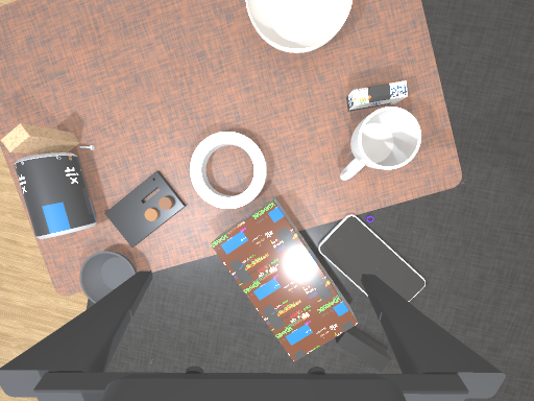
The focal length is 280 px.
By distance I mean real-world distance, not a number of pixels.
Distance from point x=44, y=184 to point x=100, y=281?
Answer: Approximately 17.0 centimeters
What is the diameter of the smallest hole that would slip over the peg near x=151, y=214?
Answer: Approximately 2.0 centimeters
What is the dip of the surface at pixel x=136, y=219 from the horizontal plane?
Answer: Approximately 0°
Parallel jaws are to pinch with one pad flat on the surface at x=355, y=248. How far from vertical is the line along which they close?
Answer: Approximately 0°
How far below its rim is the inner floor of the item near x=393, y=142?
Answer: Approximately 6.2 centimeters
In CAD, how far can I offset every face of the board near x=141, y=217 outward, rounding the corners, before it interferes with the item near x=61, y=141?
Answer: Approximately 10.9 centimeters
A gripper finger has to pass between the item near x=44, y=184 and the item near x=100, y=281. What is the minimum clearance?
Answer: Approximately 3.9 centimeters
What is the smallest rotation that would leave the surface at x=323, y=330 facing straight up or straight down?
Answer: Approximately 0°
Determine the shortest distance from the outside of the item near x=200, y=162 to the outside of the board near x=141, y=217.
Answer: Approximately 3.3 centimeters
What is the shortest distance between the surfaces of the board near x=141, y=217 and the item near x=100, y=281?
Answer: Approximately 1.6 centimeters
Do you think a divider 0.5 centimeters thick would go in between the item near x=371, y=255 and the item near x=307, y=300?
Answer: Yes
